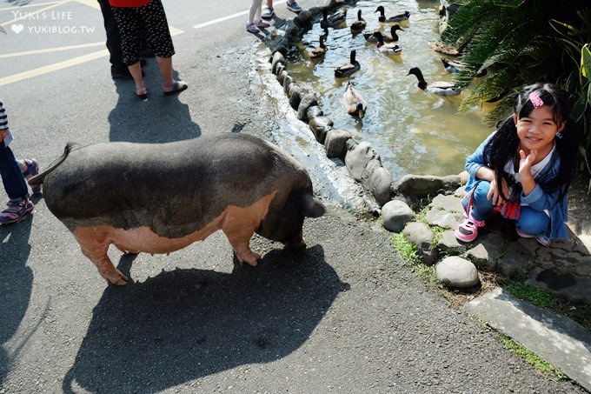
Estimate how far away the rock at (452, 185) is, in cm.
453.9
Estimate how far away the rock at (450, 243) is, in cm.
381.8
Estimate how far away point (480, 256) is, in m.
3.670
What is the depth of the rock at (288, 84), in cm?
696.5
